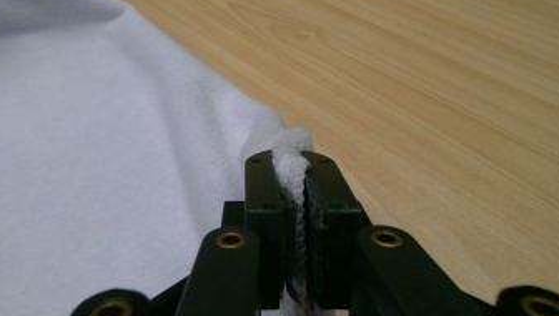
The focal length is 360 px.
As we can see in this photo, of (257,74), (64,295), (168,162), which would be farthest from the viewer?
(257,74)

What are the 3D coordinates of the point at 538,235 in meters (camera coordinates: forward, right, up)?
(0.162, 0.111, -0.033)

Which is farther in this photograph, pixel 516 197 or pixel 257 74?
pixel 257 74

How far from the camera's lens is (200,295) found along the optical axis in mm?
58

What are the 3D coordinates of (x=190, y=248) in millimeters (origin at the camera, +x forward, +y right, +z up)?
(156, -39, -40)

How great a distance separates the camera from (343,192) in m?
0.086

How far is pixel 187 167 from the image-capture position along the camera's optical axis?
0.176 meters

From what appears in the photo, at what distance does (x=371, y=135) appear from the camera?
7.53 inches

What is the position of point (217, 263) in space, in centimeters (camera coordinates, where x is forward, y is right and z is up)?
(6.6, -1.2, -1.9)

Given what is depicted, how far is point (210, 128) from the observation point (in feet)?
0.602

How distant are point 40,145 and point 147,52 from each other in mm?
81

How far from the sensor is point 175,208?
0.167 m

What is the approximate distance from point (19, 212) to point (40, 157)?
3.1cm

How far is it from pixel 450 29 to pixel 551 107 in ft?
0.246

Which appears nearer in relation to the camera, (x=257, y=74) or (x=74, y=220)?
(x=74, y=220)

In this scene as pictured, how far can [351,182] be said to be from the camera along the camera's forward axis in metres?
0.176

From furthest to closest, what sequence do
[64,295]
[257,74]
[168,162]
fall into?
1. [257,74]
2. [168,162]
3. [64,295]

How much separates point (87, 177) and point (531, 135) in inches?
8.93

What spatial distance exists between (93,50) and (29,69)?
0.133ft

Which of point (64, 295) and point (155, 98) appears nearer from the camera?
point (64, 295)

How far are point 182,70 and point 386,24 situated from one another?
135 mm

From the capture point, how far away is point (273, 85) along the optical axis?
21.0 cm

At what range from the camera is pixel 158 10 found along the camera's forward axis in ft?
0.814
